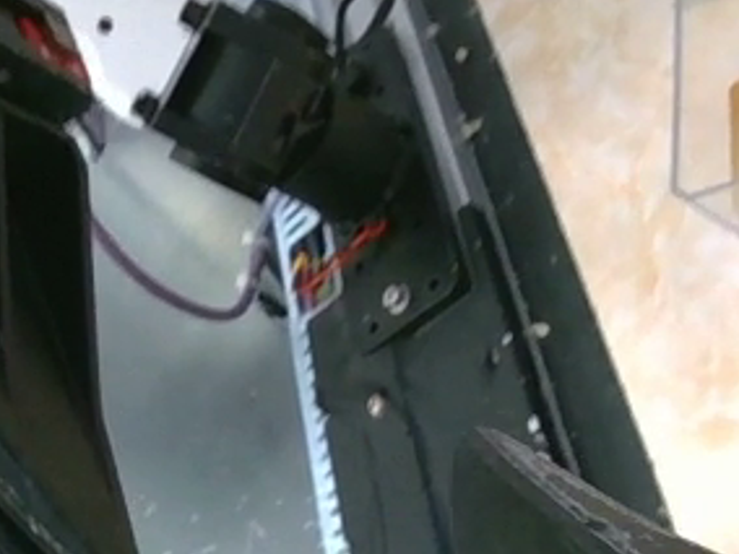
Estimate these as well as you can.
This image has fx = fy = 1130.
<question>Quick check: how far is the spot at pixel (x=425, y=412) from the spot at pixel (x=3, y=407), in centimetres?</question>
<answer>37.6 cm</answer>
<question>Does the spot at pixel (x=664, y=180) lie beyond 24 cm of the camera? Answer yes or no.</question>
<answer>Yes</answer>
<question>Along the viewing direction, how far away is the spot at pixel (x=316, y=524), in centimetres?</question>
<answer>55.2 cm</answer>
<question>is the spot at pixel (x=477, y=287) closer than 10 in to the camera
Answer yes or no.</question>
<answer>No</answer>
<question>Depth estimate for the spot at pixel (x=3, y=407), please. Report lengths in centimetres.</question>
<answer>16.7 cm</answer>
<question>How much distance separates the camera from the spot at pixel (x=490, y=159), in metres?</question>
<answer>0.585 m</answer>
